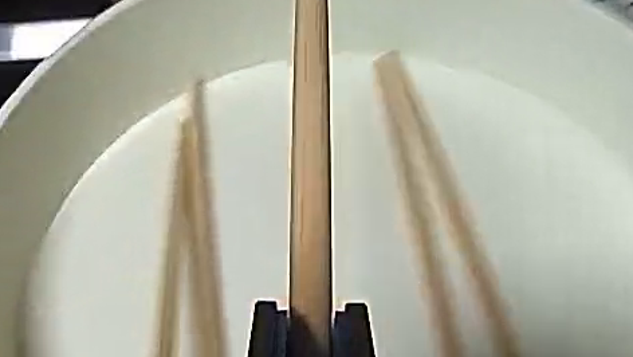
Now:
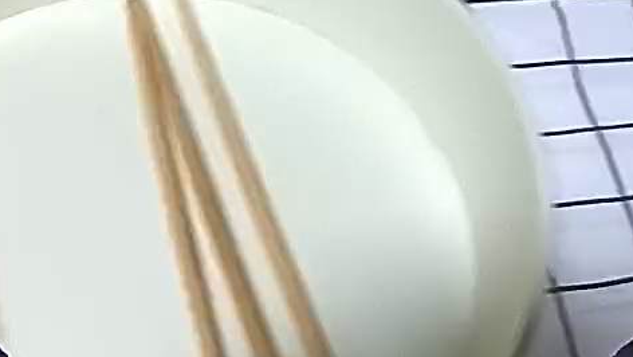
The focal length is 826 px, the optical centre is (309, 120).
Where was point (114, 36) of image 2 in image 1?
[365, 93]
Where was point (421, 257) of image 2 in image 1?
out of view
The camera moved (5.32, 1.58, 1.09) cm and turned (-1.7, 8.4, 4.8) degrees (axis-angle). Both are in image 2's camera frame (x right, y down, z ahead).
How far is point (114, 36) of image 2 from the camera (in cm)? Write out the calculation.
In image 1: (365, 93)
Lens distortion: small
Without the rotation = (365, 93) rotated by (1.7, -8.4, -4.8) degrees = (240, 69)
Parallax in x = 240 - 114 = 126 px
Pixels from centre = 240 - 309 = -69 px
Depth = (focal length * move right - pixels from centre * move ahead) / parallax = (826 * 5.32 - (-69) * 1.09) / 126 = (4394.32 - (-75.21)) / 126 = 4469.53 / 126 = 35.5 cm
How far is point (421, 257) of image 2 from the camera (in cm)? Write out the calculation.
In image 1: out of view, so can't triangulate
Depth: about 30.0 cm
